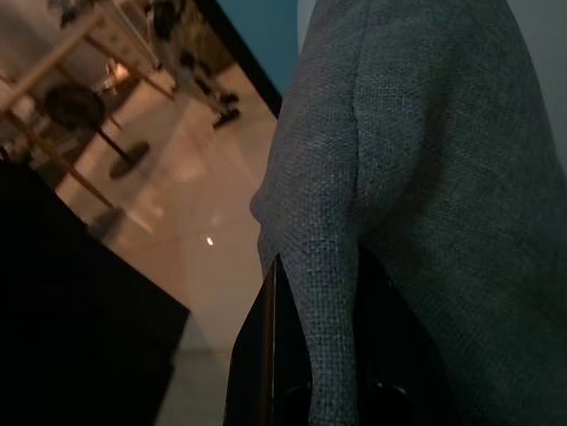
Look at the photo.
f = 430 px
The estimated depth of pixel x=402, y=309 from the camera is 0.075 m.
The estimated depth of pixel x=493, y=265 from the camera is 0.110 m.
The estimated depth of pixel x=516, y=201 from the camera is 0.121 m.
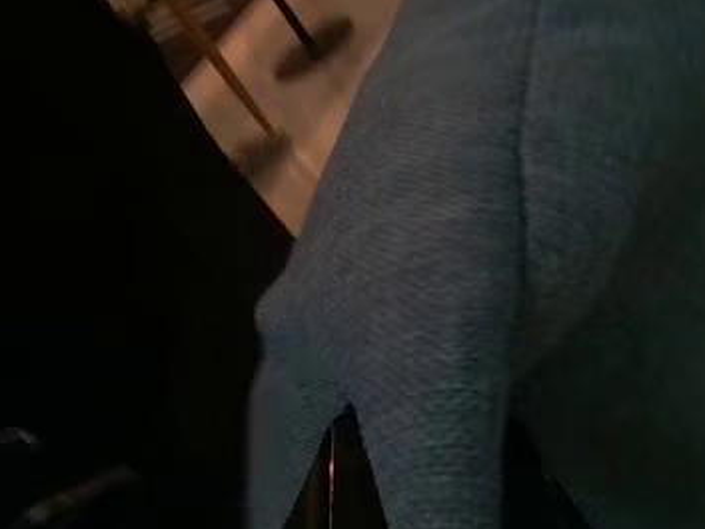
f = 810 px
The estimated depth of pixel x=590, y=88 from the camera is 0.115 m.
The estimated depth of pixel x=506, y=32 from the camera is 0.122 m.
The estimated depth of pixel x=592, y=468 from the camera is 0.113 m.
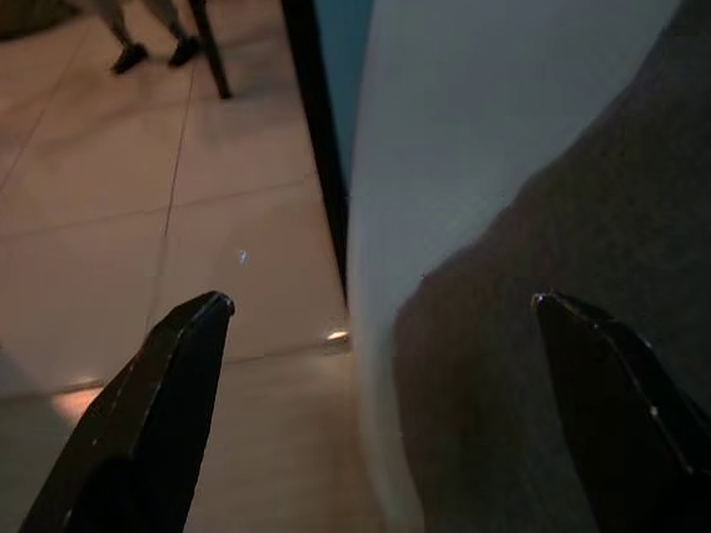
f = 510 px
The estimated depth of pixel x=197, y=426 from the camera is 0.086 m.
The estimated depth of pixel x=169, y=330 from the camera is 0.088 m.
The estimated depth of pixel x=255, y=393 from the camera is 0.868 m.
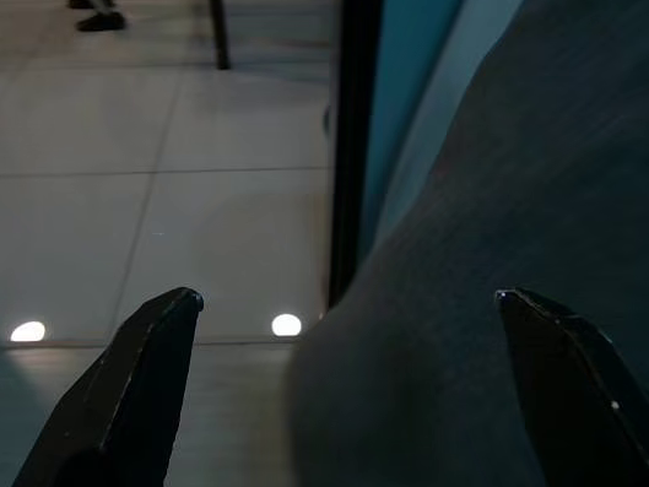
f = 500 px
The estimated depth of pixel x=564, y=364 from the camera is 0.082 m.
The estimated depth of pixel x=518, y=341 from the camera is 0.102 m.
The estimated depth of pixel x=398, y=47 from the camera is 0.489 m.
